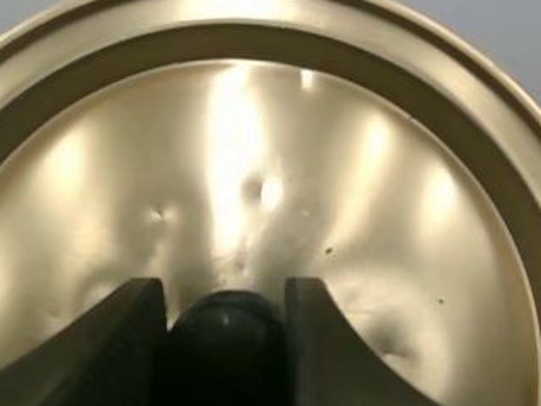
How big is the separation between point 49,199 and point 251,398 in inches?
2.64

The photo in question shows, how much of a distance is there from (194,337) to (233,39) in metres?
0.069

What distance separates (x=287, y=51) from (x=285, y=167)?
0.027 m

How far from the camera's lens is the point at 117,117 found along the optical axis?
154mm

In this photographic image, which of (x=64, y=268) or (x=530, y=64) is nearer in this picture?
(x=64, y=268)

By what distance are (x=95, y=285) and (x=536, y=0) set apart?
1.259 feet

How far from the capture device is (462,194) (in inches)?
5.83

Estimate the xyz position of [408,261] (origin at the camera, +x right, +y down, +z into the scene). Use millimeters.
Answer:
(31, 13, 147)

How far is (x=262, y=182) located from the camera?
150 mm

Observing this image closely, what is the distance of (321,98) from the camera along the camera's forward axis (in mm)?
152

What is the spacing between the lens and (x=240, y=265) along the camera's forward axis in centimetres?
14.7

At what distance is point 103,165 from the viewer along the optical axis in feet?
0.500

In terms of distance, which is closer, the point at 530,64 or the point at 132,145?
the point at 132,145

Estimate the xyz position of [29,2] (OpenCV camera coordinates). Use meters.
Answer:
(-0.178, -0.148, 0.477)

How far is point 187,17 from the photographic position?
0.491 ft

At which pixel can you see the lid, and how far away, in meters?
[253, 125], 0.151 meters

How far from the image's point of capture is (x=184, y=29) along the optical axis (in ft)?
0.491
